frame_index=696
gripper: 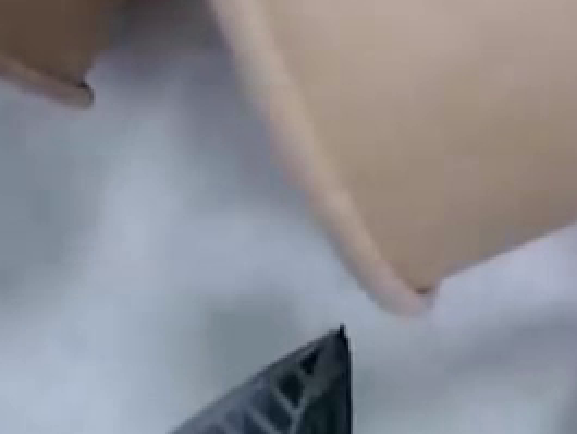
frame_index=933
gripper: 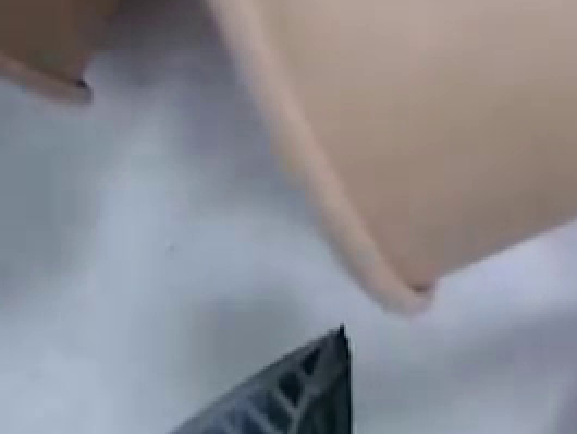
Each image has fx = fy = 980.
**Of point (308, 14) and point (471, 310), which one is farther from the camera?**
point (471, 310)

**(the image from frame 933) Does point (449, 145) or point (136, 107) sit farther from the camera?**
point (136, 107)

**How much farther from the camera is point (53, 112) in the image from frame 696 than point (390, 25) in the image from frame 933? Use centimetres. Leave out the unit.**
8.7

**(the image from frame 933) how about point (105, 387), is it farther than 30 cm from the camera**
no

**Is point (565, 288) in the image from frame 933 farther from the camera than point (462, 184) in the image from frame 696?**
yes

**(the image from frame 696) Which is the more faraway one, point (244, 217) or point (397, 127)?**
point (244, 217)

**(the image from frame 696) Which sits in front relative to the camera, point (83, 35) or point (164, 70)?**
point (83, 35)

